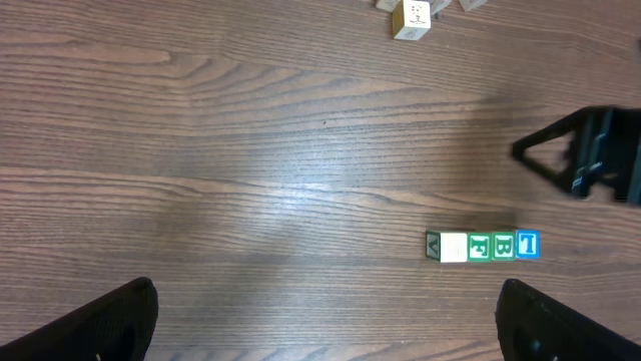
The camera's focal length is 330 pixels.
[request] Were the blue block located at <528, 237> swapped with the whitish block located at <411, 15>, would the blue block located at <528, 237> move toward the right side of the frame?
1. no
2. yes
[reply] 1
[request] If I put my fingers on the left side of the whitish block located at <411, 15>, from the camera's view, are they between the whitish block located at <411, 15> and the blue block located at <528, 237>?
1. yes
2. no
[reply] 2
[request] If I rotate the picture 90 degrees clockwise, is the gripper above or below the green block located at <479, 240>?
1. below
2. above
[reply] 2
